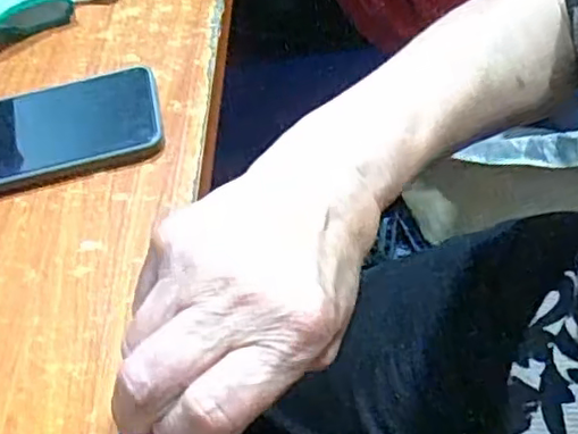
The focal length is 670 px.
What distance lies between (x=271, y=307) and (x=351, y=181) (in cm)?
7.9

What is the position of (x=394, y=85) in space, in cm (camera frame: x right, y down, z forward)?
(5.1, -6.4, 32.9)

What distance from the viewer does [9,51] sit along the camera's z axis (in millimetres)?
510

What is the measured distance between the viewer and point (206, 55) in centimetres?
48.8

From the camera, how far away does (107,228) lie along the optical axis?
40.8cm

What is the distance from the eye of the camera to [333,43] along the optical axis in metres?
0.816

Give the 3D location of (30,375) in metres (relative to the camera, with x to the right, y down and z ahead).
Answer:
(-0.141, 0.085, 0.361)

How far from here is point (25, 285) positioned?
0.393m

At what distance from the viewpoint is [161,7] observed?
0.523 m

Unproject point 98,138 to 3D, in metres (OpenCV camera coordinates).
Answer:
(-0.127, -0.053, 0.440)

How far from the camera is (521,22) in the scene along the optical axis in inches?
13.70

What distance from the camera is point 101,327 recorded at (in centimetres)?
37.2

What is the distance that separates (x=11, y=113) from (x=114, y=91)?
74 mm

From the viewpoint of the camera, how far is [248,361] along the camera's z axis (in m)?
0.226
